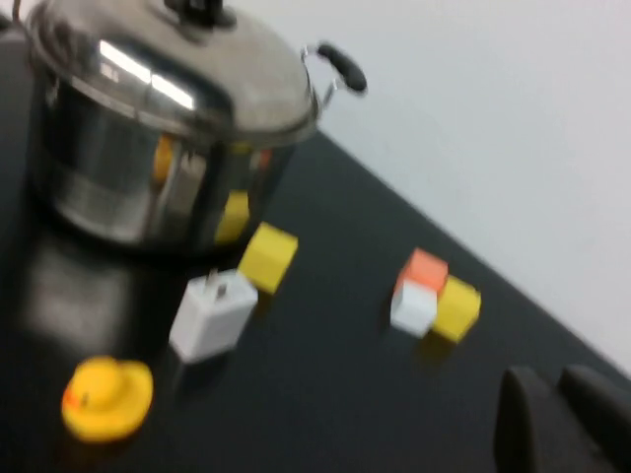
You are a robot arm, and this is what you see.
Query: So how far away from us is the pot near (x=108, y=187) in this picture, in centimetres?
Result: The pot near (x=108, y=187) sits about 43.7 cm away.
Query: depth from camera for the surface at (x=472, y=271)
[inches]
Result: The depth is 26.0 in.
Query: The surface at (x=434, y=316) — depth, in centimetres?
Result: Roughly 52.9 cm.
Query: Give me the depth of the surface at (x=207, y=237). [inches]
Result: Maybe 19.2 in.
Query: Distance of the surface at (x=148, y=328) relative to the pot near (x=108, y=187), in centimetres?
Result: About 10.7 cm apart.
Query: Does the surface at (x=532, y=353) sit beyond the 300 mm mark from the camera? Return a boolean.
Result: true
